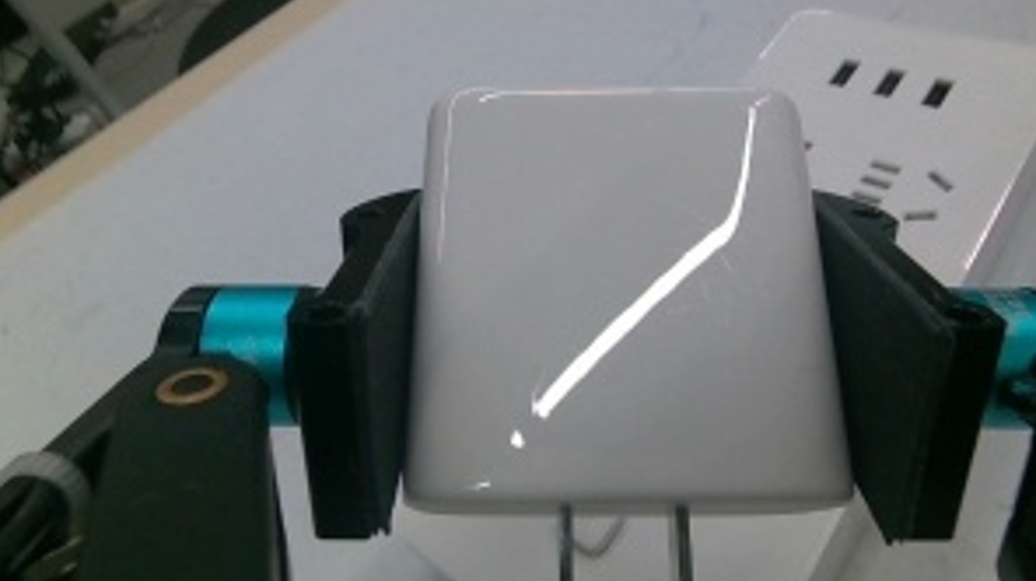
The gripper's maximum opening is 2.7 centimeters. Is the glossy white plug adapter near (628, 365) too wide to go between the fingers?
yes

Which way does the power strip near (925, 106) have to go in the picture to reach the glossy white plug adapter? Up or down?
down

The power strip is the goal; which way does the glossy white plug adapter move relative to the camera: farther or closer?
farther

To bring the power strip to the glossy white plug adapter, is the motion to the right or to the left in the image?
left

